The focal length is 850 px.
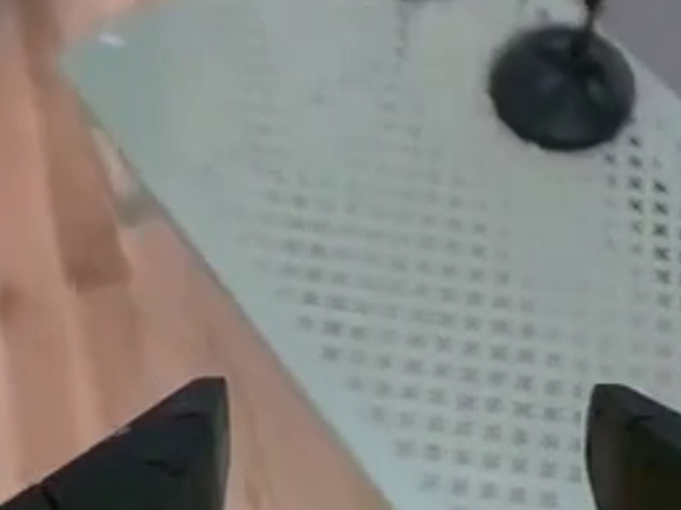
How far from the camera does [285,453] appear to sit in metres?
0.481

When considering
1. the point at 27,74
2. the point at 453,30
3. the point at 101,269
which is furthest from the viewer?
the point at 27,74

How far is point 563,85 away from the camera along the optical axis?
0.391m

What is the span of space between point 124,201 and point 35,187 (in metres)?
0.059

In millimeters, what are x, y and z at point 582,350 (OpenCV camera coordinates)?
(100, 40, 354)

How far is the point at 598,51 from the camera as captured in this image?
15.75 inches

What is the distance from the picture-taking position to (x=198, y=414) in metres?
0.092

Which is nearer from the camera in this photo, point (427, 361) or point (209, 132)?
point (427, 361)

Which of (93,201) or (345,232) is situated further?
(93,201)

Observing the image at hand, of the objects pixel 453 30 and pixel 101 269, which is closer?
pixel 453 30

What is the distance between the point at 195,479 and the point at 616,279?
312mm

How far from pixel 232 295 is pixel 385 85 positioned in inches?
5.07

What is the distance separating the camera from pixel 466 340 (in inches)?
13.90

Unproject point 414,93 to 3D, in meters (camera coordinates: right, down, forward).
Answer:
(0.035, -0.077, 0.408)

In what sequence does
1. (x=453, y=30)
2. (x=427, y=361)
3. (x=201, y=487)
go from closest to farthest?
(x=201, y=487) → (x=427, y=361) → (x=453, y=30)

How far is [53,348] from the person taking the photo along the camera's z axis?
0.502 m

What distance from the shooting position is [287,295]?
35.8 centimetres

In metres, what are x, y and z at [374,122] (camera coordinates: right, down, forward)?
(0.016, -0.062, 0.399)

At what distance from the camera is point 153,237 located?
537 millimetres

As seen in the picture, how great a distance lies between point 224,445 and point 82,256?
17.73 inches

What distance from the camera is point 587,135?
1.283 ft

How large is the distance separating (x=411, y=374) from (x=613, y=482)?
0.815 ft

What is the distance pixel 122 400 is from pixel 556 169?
0.899 feet
